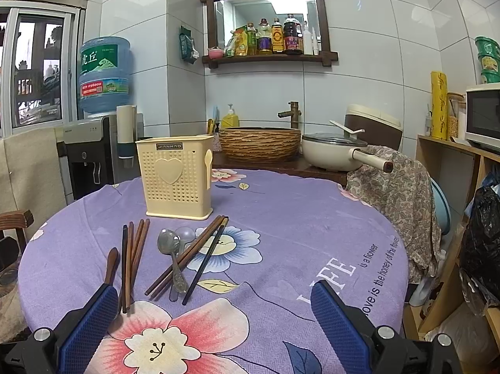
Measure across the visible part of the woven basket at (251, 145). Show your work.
Actual size ≈ 13.9 cm
Opposite edges: (259, 161), (260, 127)
Size in the image = √((260 − 259)² + (161 − 127)²) = 34 px
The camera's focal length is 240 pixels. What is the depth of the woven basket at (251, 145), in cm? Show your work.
Distance from the camera = focal length × actual size / size in the image = 240 × 13.9 / 34 = 98.1 cm
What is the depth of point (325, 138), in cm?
80.3
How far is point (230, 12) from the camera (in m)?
1.074
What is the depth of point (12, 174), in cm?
78.9
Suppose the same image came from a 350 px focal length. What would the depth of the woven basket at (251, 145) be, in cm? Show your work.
Distance from the camera = focal length × actual size / size in the image = 350 × 13.9 / 34 = 143.1 cm
